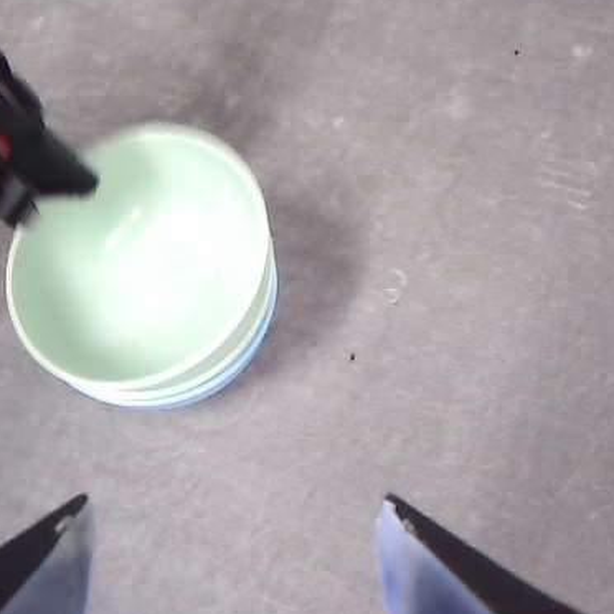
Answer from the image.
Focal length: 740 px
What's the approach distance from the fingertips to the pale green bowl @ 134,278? 32.4 centimeters
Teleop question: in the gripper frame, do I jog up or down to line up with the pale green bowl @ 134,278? Down
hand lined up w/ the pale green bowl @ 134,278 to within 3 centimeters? Nope
